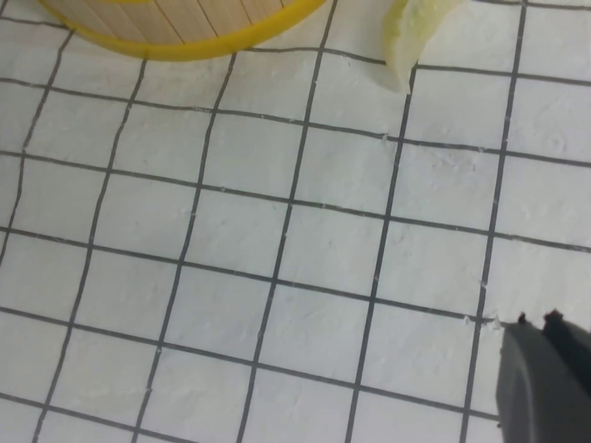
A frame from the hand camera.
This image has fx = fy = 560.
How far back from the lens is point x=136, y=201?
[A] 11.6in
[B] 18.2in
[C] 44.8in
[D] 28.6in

A

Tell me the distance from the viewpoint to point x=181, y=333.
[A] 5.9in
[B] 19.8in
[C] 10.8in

C

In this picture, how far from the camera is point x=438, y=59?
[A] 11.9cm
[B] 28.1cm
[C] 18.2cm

B

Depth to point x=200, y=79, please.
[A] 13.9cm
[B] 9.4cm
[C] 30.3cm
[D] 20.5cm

C

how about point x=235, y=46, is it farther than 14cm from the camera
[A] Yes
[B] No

A

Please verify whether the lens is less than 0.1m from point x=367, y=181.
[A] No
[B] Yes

A

